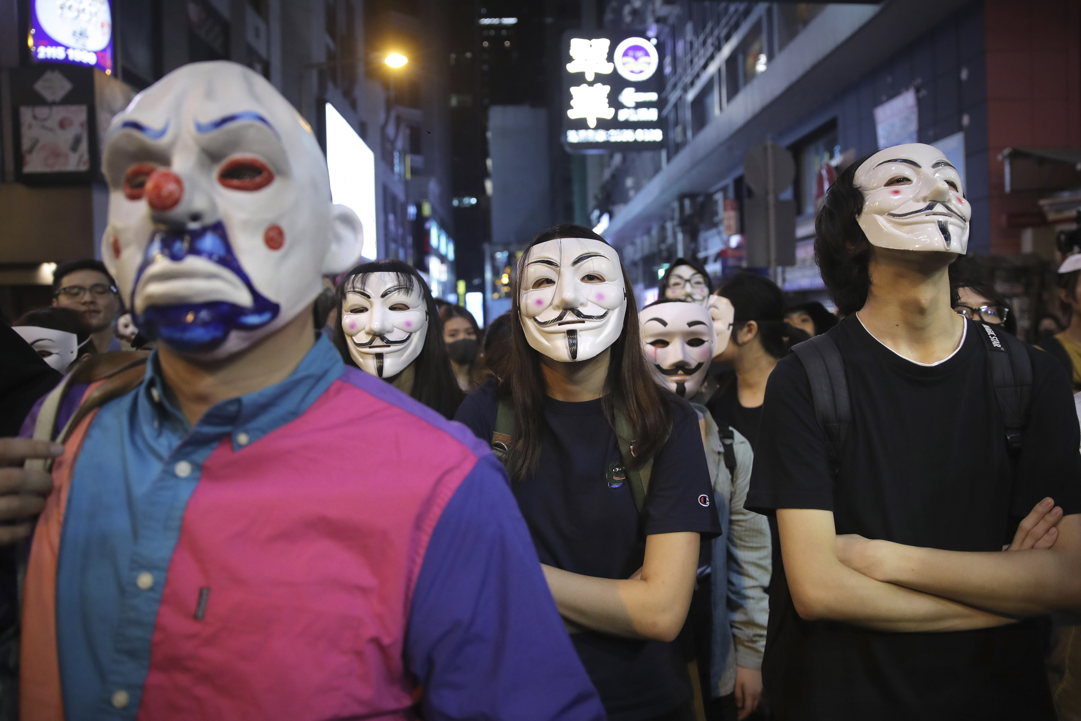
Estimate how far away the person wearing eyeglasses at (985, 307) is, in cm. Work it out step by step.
Endpoints: (958, 295), (1015, 316)
Real size ≈ 29.3 cm
Size in the image = sqrt((1015 - 958)^2 + (316 - 295)^2) = 61 px
Focal length ≈ 790 px
Depth = focal length * real size / size in the image = 790 * 29.3 / 61 = 379.5 cm
